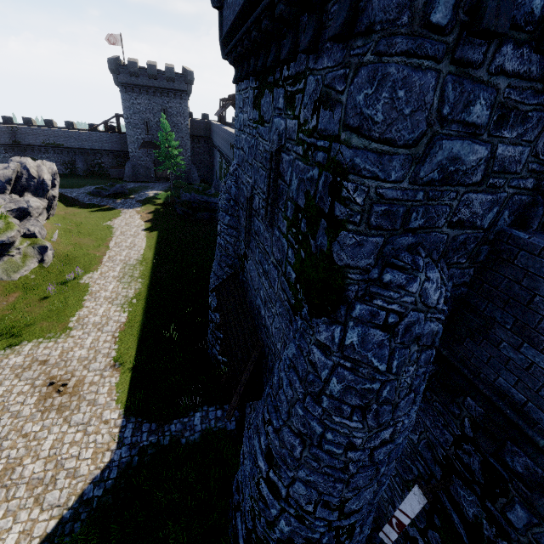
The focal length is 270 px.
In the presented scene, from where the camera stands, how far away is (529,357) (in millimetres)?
4078

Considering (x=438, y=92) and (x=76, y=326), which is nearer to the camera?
(x=438, y=92)

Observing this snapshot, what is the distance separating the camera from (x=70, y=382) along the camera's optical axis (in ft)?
42.0

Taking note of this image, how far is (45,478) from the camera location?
9594 millimetres

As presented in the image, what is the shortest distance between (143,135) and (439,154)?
52.1 m

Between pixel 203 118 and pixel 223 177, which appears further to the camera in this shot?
pixel 203 118

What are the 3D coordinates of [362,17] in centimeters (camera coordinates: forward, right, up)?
(308, 103, 288)

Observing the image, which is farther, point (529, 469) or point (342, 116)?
point (529, 469)

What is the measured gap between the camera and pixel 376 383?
162 inches

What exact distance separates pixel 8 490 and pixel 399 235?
14272 millimetres

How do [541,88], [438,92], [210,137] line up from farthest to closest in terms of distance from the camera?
1. [210,137]
2. [541,88]
3. [438,92]

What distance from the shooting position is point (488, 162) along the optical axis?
12.0ft

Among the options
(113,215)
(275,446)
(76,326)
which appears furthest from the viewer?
(113,215)

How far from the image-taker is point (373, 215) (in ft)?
11.8

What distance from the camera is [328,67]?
3.84m

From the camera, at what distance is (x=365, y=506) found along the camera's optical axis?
5.98 m

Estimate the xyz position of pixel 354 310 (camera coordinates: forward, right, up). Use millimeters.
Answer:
(4160, 1268, -592)

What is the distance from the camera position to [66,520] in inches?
345

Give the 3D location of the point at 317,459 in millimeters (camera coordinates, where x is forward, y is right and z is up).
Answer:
(5312, 888, -3661)

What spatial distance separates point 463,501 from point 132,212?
37.0 m

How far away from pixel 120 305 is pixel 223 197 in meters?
11.3

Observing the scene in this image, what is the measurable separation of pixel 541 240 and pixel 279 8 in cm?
552

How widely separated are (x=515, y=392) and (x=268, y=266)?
5.41m
